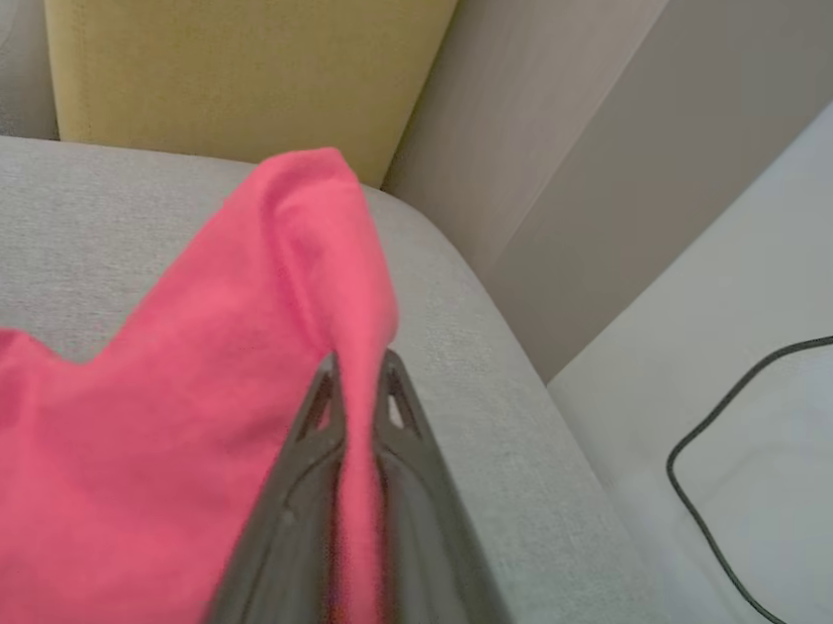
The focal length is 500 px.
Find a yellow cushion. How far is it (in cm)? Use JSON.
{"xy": [247, 34], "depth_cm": 36.3}
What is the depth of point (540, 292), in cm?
47.9
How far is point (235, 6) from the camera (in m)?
0.346
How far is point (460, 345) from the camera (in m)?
0.296
